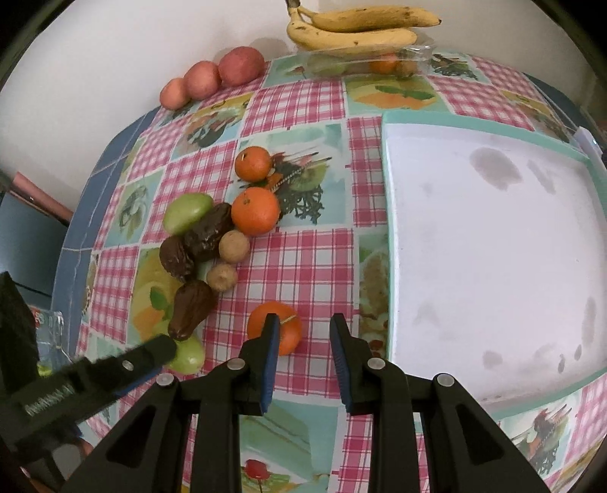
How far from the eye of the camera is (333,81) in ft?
0.783

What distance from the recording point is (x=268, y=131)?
22.8cm

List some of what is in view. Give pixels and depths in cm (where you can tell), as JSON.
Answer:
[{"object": "lone orange", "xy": [290, 332], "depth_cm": 13.7}, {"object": "clear plastic box", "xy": [364, 63]}]

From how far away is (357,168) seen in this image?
0.188m

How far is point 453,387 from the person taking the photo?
58mm

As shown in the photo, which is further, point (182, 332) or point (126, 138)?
point (126, 138)

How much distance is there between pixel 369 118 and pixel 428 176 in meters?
0.089

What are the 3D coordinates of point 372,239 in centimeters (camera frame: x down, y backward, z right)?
(-1.6, -16.5, 5.1)

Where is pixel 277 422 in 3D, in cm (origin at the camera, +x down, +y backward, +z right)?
(11.8, -14.0, -1.8)

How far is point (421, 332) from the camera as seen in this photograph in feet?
0.438

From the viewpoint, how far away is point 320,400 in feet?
0.457

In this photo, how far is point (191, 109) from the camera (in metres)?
0.322

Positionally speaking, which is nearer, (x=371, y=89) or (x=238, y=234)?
(x=238, y=234)

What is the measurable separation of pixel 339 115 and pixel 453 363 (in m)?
0.246

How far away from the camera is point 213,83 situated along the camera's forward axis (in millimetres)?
296

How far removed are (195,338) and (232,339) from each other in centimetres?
3.0

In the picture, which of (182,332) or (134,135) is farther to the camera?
(134,135)

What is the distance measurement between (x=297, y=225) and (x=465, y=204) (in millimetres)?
139
